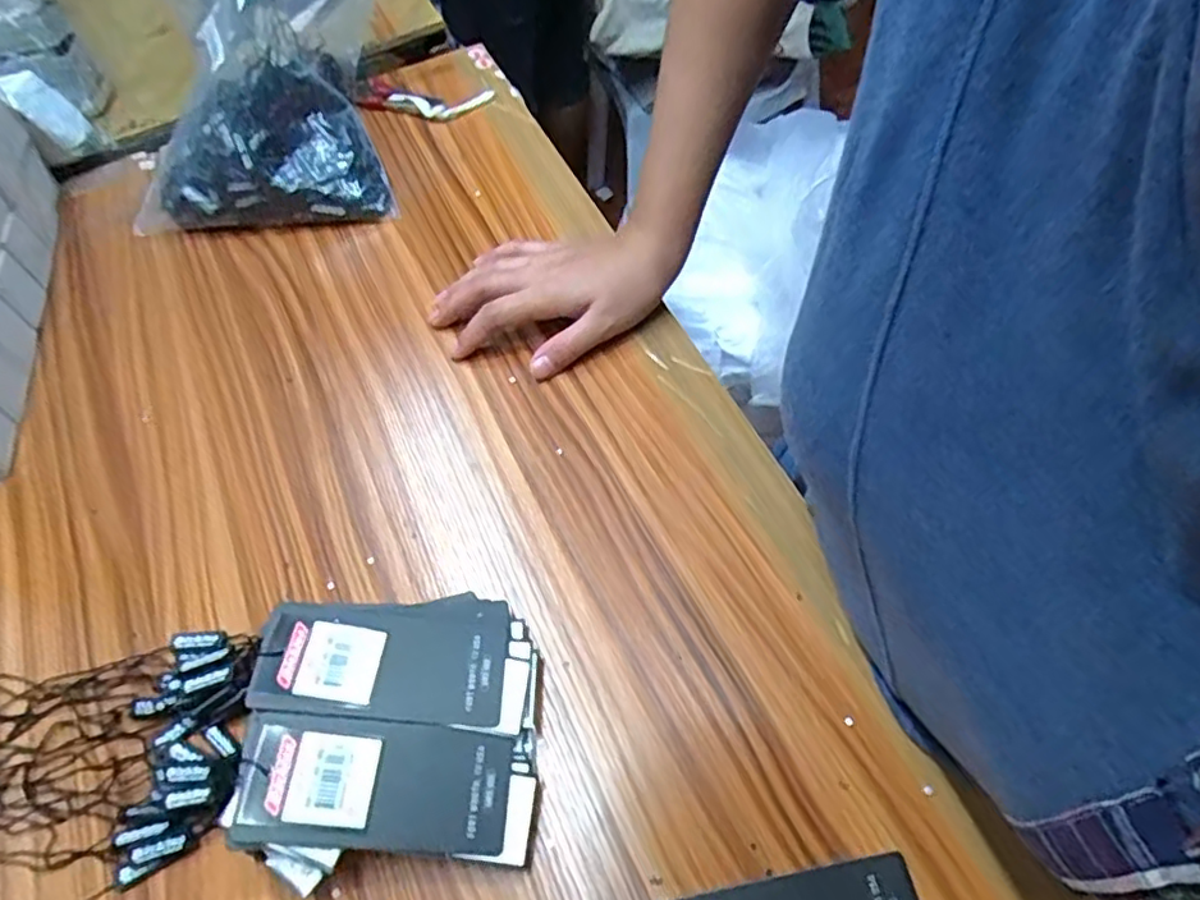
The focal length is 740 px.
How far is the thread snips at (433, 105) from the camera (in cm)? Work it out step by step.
Endpoints: (357, 96), (490, 103)
Real size ≈ 10.9 cm
Apparent size = sqrt((490 - 357)^2 + (103 - 96)^2) = 133 px
Depth = focal length * real size / apparent size = 740 * 10.9 / 133 = 60.6 cm
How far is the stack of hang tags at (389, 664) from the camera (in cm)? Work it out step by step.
Endpoints: (259, 642), (534, 670)
Real size ≈ 13.1 cm
Apparent size = sqrt((534 - 259)^2 + (670 - 642)^2) = 276 px
Depth = focal length * real size / apparent size = 740 * 13.1 / 276 = 35.1 cm
